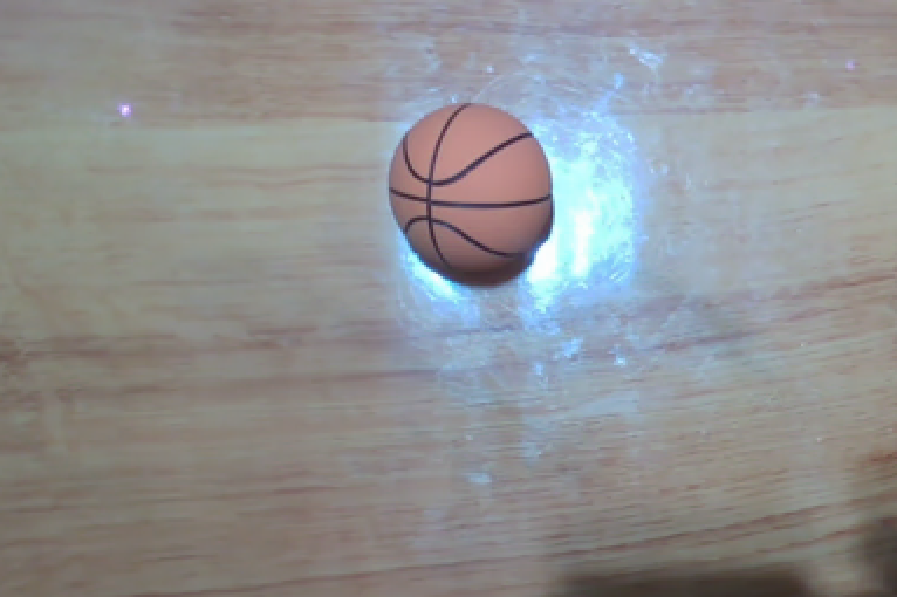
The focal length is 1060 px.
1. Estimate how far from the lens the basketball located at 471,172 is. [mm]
Estimated at 366 mm.
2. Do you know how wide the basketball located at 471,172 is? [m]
I'd put it at 0.057 m.
